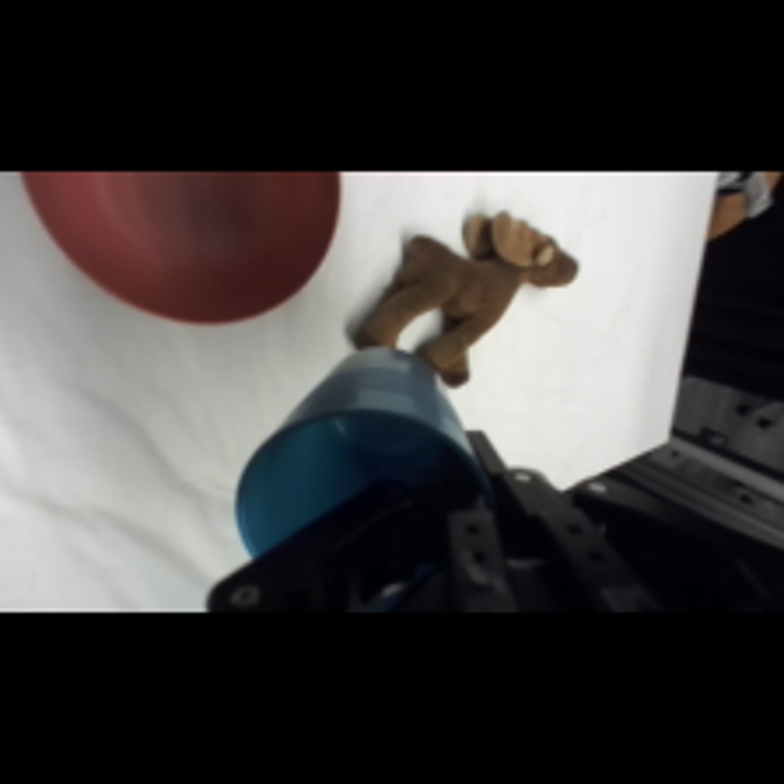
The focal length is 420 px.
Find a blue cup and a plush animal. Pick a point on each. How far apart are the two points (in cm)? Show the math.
Blue cup: at (337, 432), depth ~ 19.0 cm
Plush animal: at (509, 253), depth ~ 40.2 cm
Offset across the image ~ 20.4 cm
Depth offset = 40.2 - 19.0 = 21.2 cm
Straight-line distance = sqrt(offset across the image**2 + depth offset**2) = sqrt(20.4**2 + 21.2**2) = 29.4 cm
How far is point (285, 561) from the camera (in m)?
0.090
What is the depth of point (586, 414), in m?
0.600
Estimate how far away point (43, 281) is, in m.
0.281
